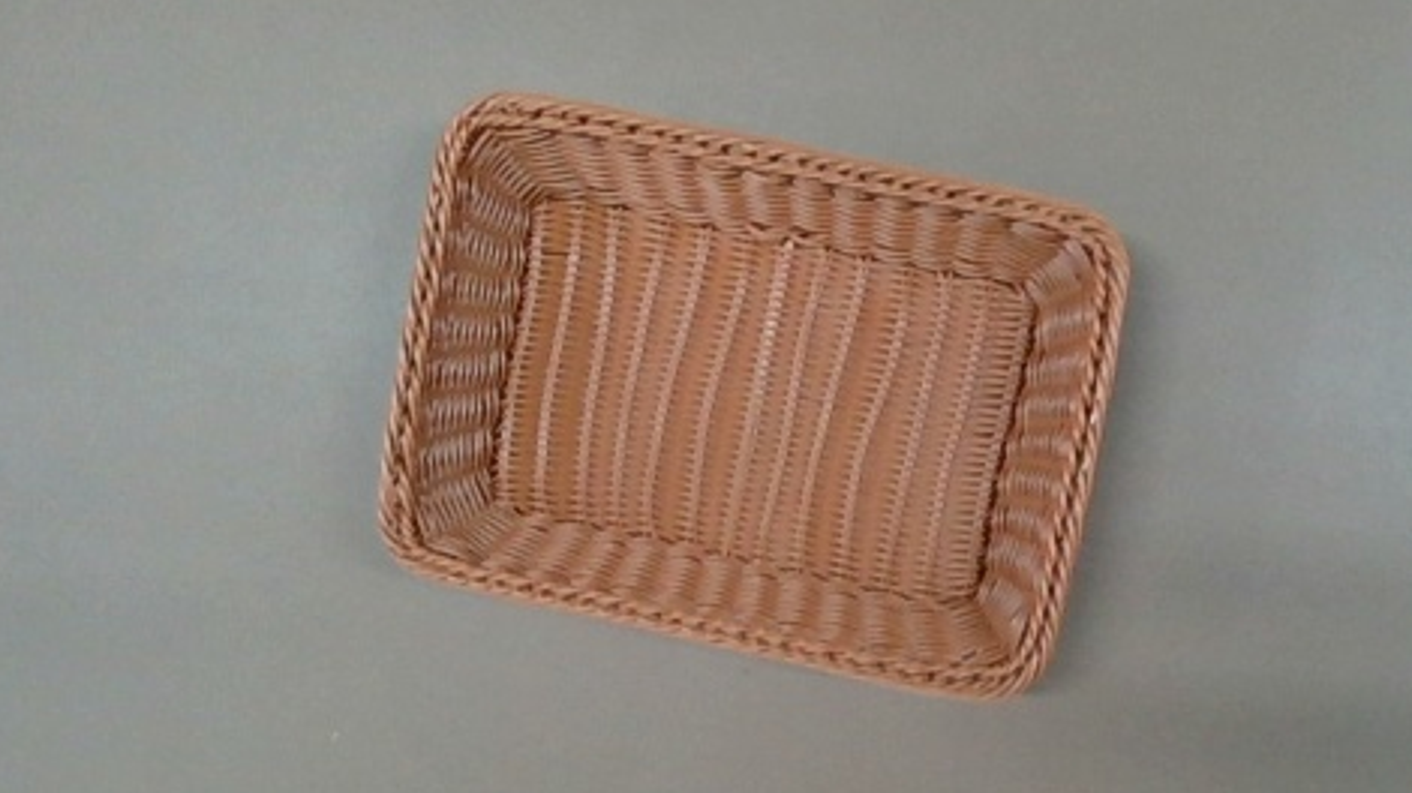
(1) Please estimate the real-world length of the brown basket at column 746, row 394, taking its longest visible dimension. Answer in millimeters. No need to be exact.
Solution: roughly 343 mm
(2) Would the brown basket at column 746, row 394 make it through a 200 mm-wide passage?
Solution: no
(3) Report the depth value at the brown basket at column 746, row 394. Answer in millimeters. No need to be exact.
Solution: roughly 628 mm
